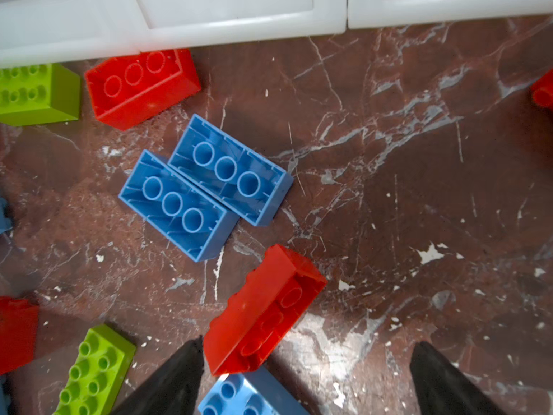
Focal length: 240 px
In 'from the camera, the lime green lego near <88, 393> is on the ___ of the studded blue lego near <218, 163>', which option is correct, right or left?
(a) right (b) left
b
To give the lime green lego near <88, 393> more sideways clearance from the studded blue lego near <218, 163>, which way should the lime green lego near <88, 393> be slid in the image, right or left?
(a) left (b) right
a
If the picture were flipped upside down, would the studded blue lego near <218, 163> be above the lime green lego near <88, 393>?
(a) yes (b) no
b
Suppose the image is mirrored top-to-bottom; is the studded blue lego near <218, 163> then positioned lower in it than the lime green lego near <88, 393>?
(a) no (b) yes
b
